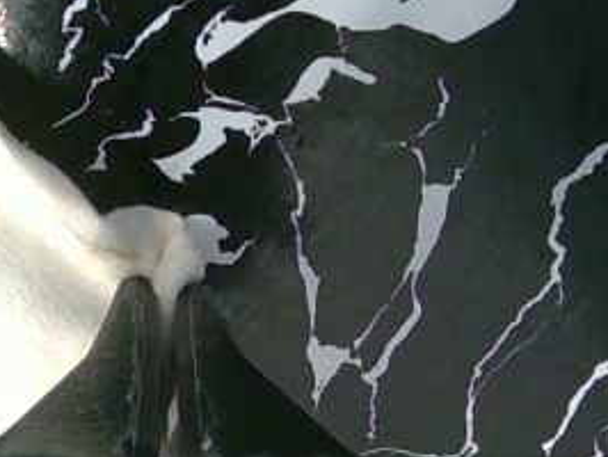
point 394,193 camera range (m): 0.15
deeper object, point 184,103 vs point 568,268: point 568,268
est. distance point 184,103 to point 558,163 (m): 0.06
